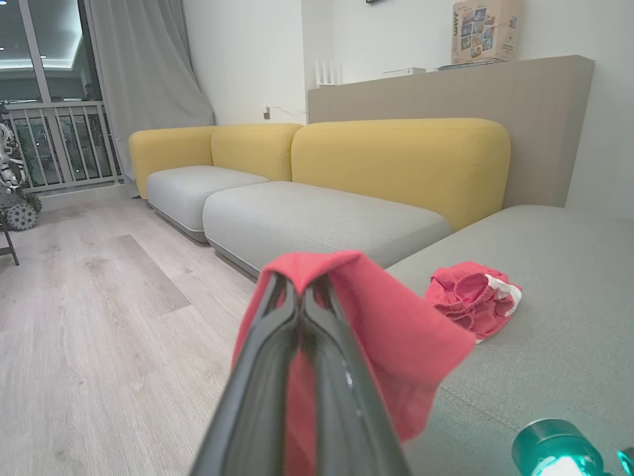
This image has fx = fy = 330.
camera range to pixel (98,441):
76 cm
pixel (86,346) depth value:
108 cm
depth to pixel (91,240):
204 cm
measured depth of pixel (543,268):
72 cm
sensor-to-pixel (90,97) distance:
299 cm
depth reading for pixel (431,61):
174 cm
